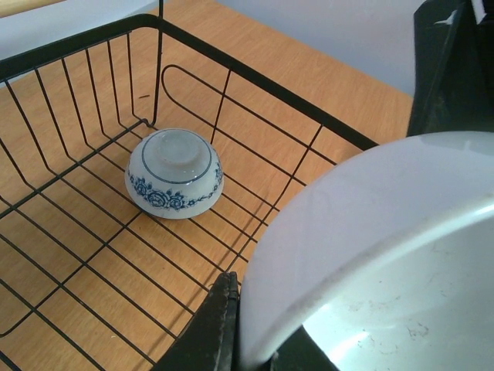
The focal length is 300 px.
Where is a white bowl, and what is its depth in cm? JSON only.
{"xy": [174, 173], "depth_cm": 31.8}
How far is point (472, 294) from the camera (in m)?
0.11
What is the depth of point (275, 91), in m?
0.31
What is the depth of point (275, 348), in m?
0.05
